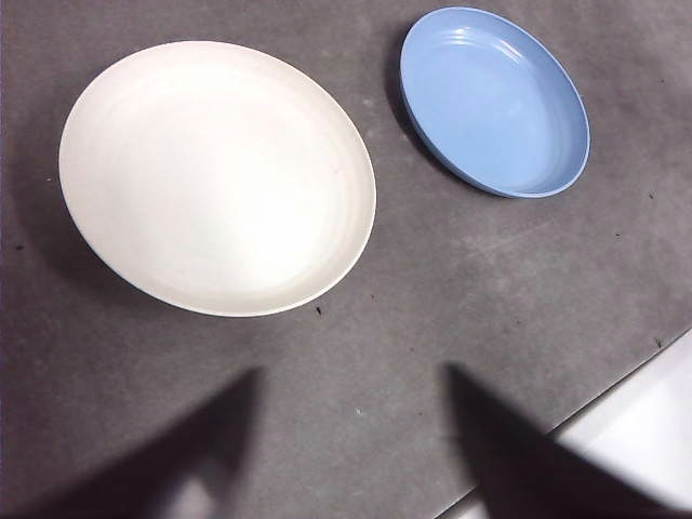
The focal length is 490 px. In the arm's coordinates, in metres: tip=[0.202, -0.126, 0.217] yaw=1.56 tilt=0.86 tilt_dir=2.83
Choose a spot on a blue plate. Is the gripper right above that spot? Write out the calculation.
Blue plate: pixel (495, 101)
Going straight down, the gripper lands at: (249, 448)
Offset right in the picture ≈ 0.207 m
Offset up in the picture ≈ 0.319 m
Picture right, in the arm's axes = (cos(yaw), sin(yaw)) = (cos(1.56), sin(1.56)) = (0.011, 1.000)
Picture up, in the arm's axes = (-sin(yaw), cos(yaw)) = (-1.000, 0.011)
Move = offset right · picture right + offset up · picture up = 0.207 · (0.011, 1.000) + 0.319 · (-1.000, 0.011) = (-0.317, 0.211) m
Goal = tip + move = (0.202, -0.126) + (-0.317, 0.211) = (-0.115, 0.085) m
Length of the move = √((-0.317)² + 0.211²) = 0.381 m
Lined up (within 0.02 m)? 0.381 ≥ 0.02, so no
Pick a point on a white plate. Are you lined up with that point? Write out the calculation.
White plate: pixel (215, 178)
Going straight down, the gripper lands at: (249, 448)
Offset right in the picture ≈ -0.041 m
Offset up in the picture ≈ 0.174 m
Picture right, in the arm's axes = (cos(yaw), sin(yaw)) = (cos(1.56), sin(1.56)) = (0.011, 1.000)
Picture up, in the arm's axes = (-sin(yaw), cos(yaw)) = (-1.000, 0.011)
Move = offset right · picture right + offset up · picture up = -0.041 · (0.011, 1.000) + 0.174 · (-1.000, 0.011) = (-0.174, -0.039) m
Goal = tip + move = (0.202, -0.126) + (-0.174, -0.039) = (0.028, -0.165) m
Length of the move = √((-0.174)² + (-0.039)²) = 0.178 m
Lined up (within 0.02 m)? 0.178 ≥ 0.02, so no
